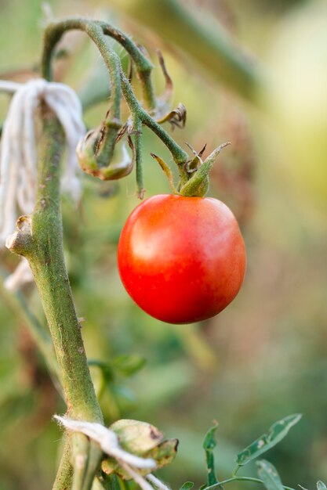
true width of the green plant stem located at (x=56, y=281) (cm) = 1.1
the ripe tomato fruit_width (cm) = 4.9
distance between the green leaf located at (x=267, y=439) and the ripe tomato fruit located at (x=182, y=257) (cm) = 8.3
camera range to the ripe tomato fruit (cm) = 33.7
